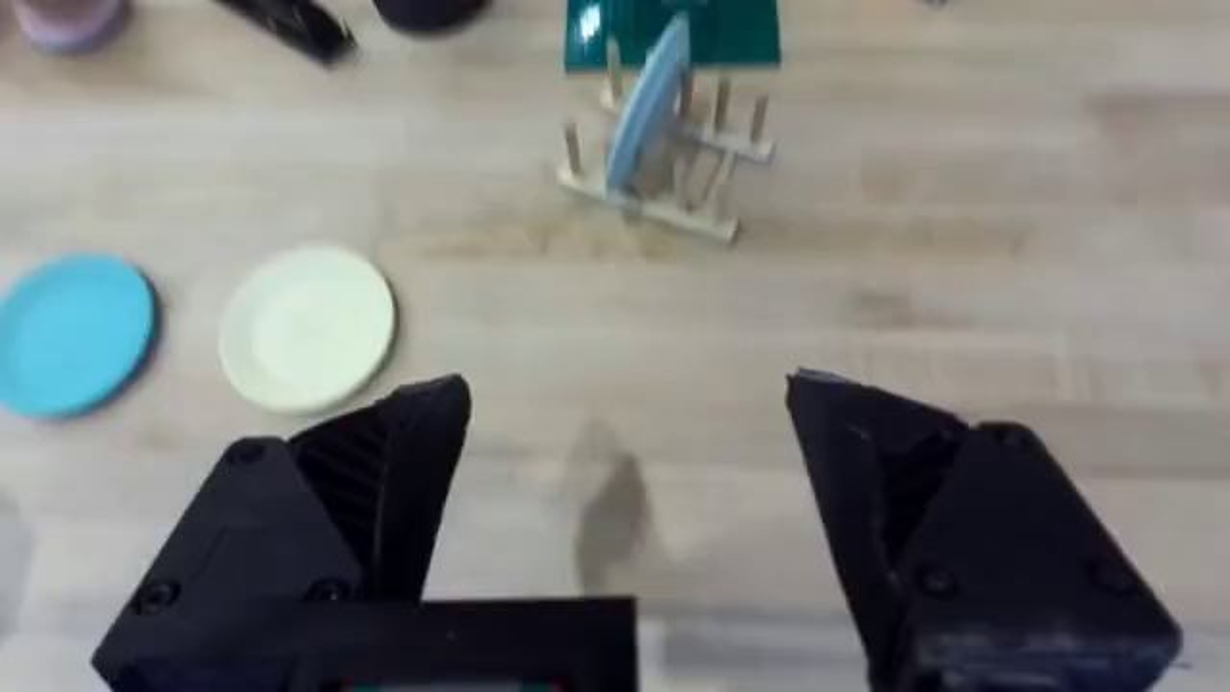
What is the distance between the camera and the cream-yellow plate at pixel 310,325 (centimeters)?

roughly 46.1 centimeters

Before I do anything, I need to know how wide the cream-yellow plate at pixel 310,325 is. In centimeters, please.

roughly 11.7 centimeters

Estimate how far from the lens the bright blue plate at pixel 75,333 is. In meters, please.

roughly 0.467 meters

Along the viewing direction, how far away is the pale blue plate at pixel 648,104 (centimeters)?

roughly 38.7 centimeters

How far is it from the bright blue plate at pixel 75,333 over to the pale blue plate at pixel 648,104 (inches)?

roughly 16.0 inches

